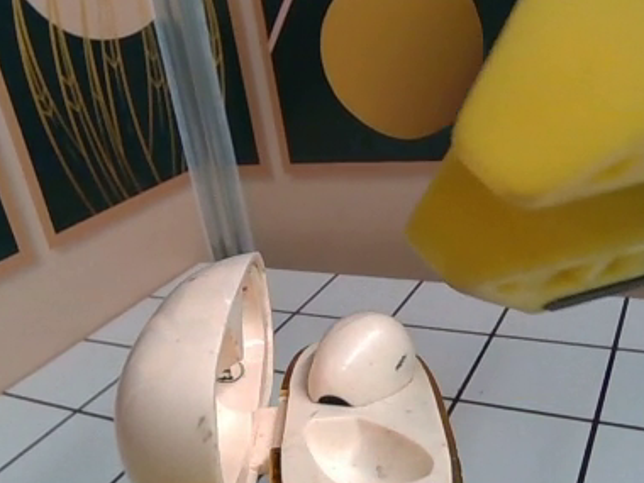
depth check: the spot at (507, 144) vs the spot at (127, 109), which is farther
The spot at (127, 109).

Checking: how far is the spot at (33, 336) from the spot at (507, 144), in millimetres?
639 mm.

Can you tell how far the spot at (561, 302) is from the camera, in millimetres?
132 mm.

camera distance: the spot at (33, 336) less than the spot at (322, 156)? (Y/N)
Y.

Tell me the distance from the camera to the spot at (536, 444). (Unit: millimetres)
434 mm.

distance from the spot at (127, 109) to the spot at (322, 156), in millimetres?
219 mm.

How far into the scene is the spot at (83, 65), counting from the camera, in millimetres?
689 mm.

